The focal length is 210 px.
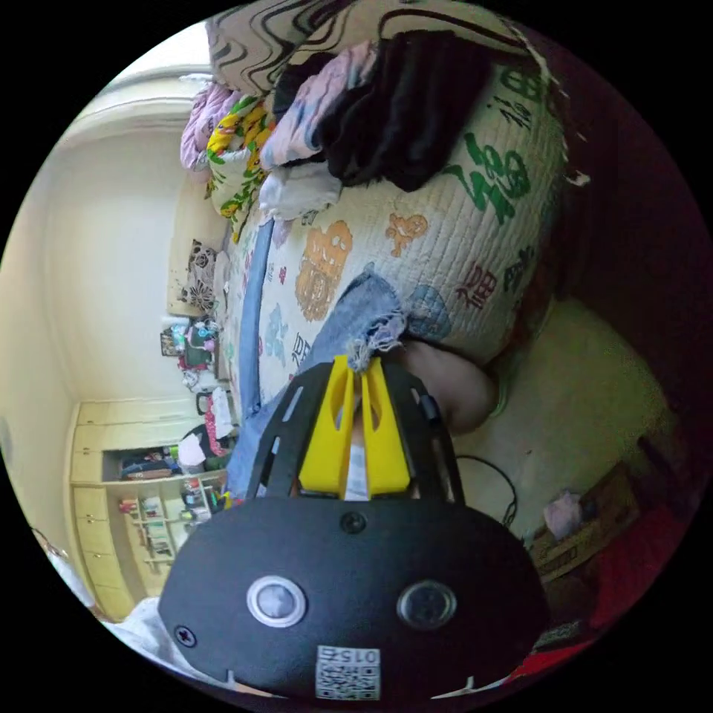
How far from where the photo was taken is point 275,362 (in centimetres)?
54.3

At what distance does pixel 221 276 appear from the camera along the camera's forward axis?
1.407 m

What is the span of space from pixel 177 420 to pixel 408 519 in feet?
10.896

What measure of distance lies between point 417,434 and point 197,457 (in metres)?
2.323

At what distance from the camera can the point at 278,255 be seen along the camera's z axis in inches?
20.44

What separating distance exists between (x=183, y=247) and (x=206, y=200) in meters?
0.514

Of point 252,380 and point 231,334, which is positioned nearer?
point 252,380

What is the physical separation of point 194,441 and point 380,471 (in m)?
2.414

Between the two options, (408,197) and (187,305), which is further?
(187,305)

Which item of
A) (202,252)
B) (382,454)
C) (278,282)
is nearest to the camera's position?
(382,454)

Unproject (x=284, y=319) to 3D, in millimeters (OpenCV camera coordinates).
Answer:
(-175, -102, 489)

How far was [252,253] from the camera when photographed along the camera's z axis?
0.776 m

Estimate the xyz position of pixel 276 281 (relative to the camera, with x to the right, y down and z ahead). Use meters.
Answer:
(-0.220, -0.221, 0.528)

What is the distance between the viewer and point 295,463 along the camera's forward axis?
6.4cm

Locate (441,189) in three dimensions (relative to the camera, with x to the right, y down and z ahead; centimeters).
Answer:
(10.1, -20.3, 18.5)

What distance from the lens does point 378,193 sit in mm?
247

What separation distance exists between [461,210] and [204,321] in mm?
2437

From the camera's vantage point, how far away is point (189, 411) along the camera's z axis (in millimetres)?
2355

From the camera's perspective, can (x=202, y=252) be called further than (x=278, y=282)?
Yes

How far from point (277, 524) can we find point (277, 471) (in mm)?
21

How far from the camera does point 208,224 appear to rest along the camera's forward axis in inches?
57.18

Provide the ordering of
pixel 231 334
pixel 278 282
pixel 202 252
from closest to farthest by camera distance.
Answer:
pixel 278 282
pixel 231 334
pixel 202 252

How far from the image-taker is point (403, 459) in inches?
2.59
